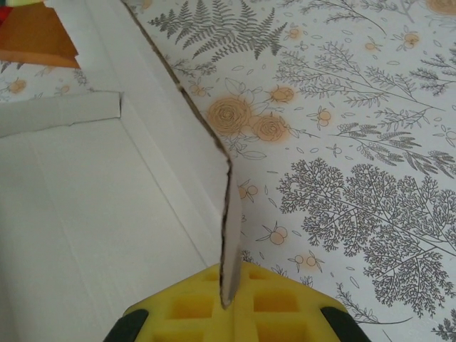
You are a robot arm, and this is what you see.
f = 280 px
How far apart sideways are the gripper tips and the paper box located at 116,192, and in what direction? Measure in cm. Left 9.5 centimetres.
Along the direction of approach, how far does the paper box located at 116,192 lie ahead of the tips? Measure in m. 0.134 metres.
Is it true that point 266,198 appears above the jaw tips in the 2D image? Yes.
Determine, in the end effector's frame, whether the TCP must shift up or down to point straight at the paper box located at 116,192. Down.
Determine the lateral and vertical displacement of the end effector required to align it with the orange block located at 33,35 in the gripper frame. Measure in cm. Left 21.8 centimetres / up 7.8 centimetres.
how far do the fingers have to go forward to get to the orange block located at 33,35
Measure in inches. 10.8 inches.
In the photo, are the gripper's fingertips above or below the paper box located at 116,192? Below.
